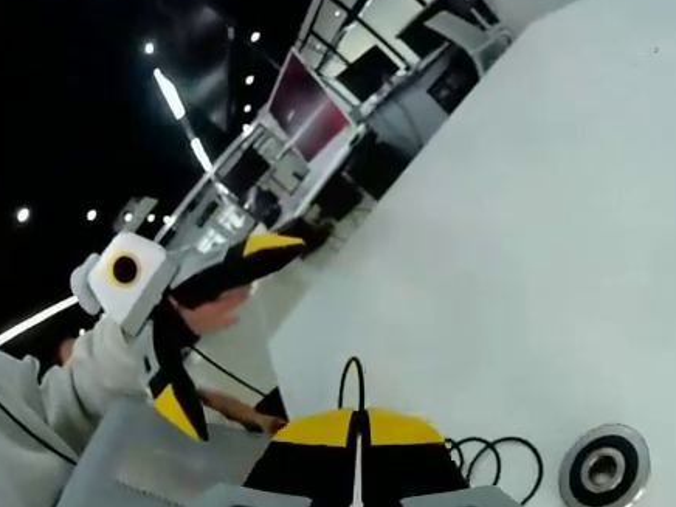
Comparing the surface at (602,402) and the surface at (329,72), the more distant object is the surface at (329,72).
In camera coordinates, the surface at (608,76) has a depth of 25 cm.
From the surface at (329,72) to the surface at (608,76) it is 483 cm.
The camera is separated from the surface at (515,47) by 65 cm.
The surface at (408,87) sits 187 cm from the camera.
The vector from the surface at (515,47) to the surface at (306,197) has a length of 69 cm.
